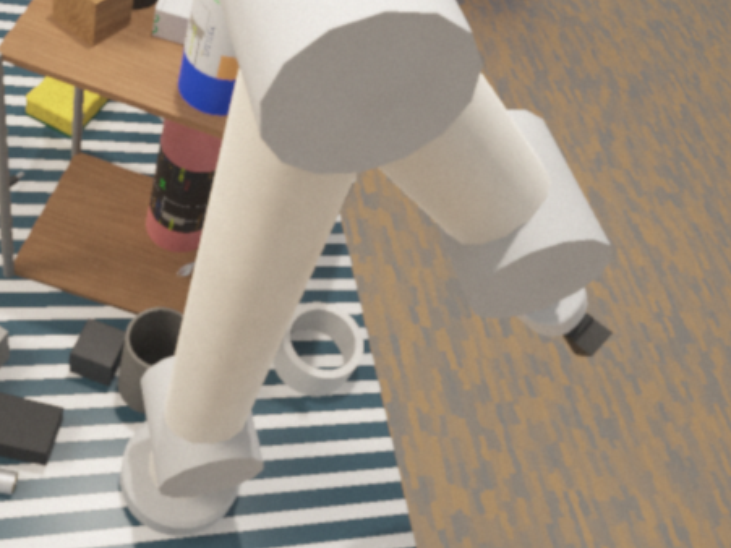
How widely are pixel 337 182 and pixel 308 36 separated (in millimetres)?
110

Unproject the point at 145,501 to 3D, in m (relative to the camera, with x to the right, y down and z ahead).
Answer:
(-0.204, 0.211, 0.729)

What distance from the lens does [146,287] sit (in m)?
0.879

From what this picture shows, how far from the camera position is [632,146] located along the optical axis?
9.026 feet

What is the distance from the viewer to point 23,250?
0.853 m

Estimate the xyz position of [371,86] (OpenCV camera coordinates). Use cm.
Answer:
(0.2, -7.0, 29.3)

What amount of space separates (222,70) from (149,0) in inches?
5.36

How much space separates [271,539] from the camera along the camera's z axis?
2.575 feet

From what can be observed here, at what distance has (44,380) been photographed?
31.22 inches

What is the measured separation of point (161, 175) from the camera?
32.49 inches

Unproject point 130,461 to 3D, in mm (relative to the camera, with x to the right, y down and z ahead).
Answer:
(-223, 178, 744)

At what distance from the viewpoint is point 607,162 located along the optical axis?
8.721ft

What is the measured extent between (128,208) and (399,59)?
2.322 ft

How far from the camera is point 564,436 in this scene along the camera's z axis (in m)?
2.011

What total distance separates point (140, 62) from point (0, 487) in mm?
405

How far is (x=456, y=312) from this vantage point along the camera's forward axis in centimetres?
211.3
